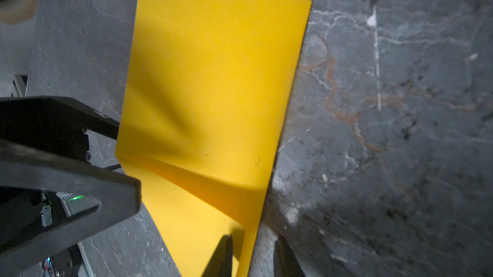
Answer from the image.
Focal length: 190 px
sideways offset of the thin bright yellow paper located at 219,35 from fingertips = 1.7 centimetres left
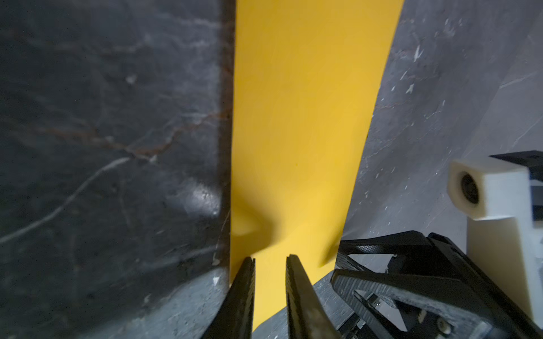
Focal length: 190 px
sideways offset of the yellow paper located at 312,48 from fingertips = 1.8 centimetres right
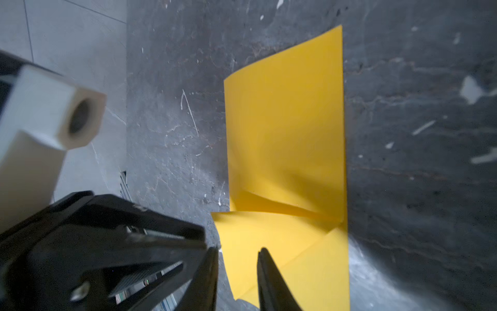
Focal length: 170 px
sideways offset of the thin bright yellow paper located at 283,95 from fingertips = 3.4 centimetres right
